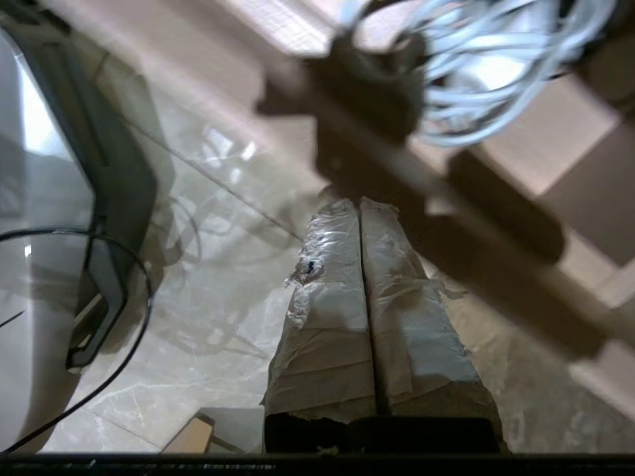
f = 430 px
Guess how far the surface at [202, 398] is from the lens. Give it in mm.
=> 847 millimetres
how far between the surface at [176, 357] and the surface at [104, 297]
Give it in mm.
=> 356 millimetres
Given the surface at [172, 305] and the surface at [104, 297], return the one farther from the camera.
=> the surface at [172, 305]
